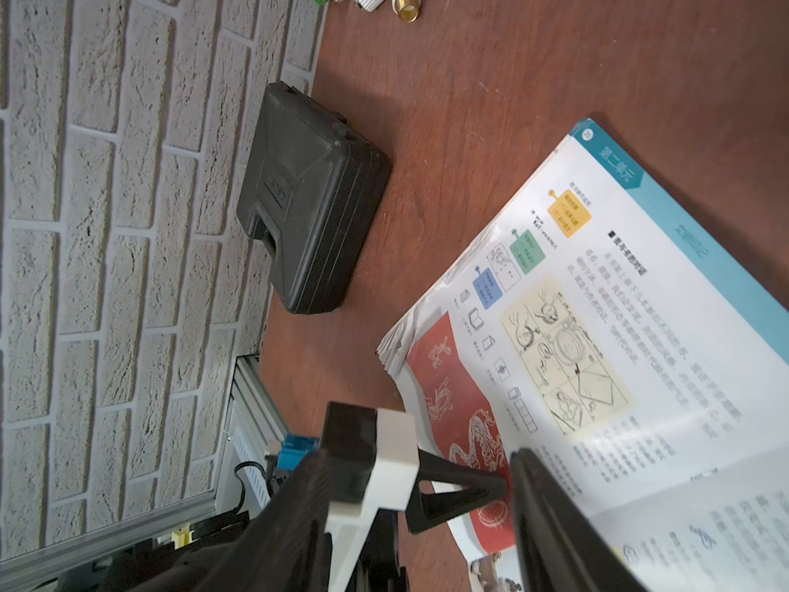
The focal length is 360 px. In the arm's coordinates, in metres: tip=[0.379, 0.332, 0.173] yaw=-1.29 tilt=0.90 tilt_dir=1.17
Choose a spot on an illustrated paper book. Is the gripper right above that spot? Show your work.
Illustrated paper book: at (597, 345)
Going straight down, the gripper lands at: (617, 375)
Gap right in the image: about -0.011 m
Gap up in the image: about 0.016 m
Image right, in the arm's axes = (cos(yaw), sin(yaw)) = (cos(-1.29), sin(-1.29)) = (0.277, -0.961)
Image up, in the arm's axes = (-sin(yaw), cos(yaw)) = (0.961, 0.277)
Move = gap right * image right + gap up * image up = -0.011 * (0.277, -0.961) + 0.016 * (0.961, 0.277) = (0.012, 0.015) m
Goal = tip + move = (0.379, 0.332) + (0.012, 0.015) = (0.391, 0.347) m
Length of the move = sqrt(0.012^2 + 0.015^2) = 0.019 m
Lined up (within 0.02 m)? 0.019 < 0.02, so yes
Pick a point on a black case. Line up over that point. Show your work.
Black case: at (316, 175)
Going straight down, the gripper lands at: (617, 375)
Gap right in the image: about -0.254 m
Gap up in the image: about 0.154 m
Image right, in the arm's axes = (cos(yaw), sin(yaw)) = (cos(-1.29), sin(-1.29)) = (0.277, -0.961)
Image up, in the arm's axes = (-sin(yaw), cos(yaw)) = (0.961, 0.277)
Move = gap right * image right + gap up * image up = -0.254 * (0.277, -0.961) + 0.154 * (0.961, 0.277) = (0.078, 0.287) m
Goal = tip + move = (0.379, 0.332) + (0.078, 0.287) = (0.457, 0.619) m
Length of the move = sqrt(0.078^2 + 0.287^2) = 0.297 m
Already lined up (within 0.02 m)? 0.297 >= 0.02, so no
